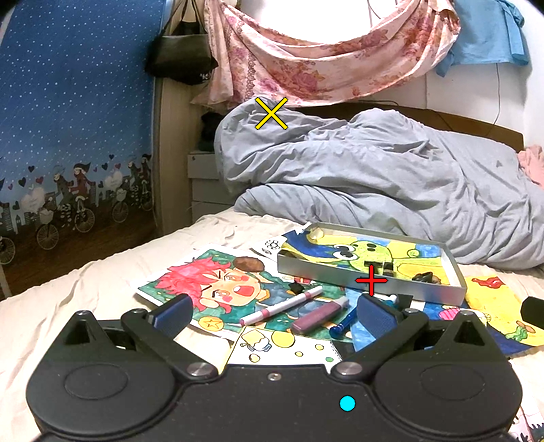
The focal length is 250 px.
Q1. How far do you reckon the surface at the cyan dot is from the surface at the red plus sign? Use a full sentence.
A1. The direct distance between the surface at the cyan dot and the surface at the red plus sign works out to 372 millimeters.

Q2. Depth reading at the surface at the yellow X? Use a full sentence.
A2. The scene depth at the surface at the yellow X is 910 millimeters.

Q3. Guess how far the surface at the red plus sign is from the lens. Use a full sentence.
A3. As far as I can tell, the surface at the red plus sign is 390 millimeters from the camera.

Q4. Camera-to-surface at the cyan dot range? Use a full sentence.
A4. The surface at the cyan dot is at a depth of 47 millimeters.

